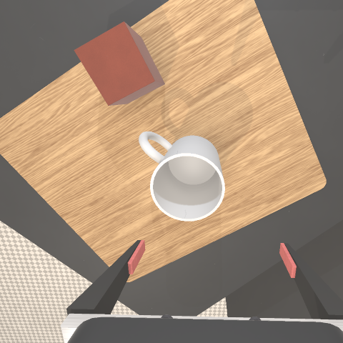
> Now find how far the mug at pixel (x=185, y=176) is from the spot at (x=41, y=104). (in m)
around 0.217 m
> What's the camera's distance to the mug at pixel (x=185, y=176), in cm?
around 32.1 cm
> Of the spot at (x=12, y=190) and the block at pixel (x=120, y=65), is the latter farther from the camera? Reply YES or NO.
NO
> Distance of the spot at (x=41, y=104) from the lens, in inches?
around 12.8 in
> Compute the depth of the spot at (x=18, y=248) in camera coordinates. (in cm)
around 150.9 cm
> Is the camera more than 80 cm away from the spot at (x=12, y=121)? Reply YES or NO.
NO
